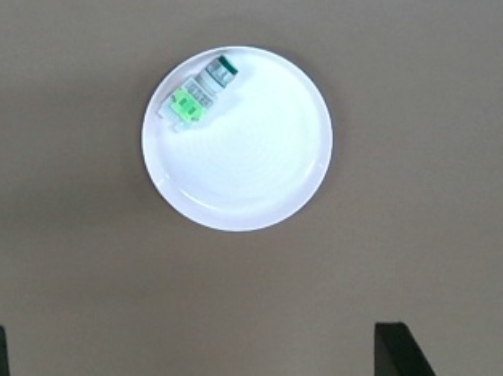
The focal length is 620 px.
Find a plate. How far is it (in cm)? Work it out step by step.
Position in the image: (240, 171)
Endpoints: (142, 138), (331, 138)
Span in pixels = 331 - 142 = 189 px
Physical span ≈ 18.5 cm
Depth = focal length * physical span / span in pixels = 620 * 18.5 / 189 = 60.7 cm
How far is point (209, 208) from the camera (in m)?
0.629
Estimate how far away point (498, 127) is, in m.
0.614
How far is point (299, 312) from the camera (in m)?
0.657
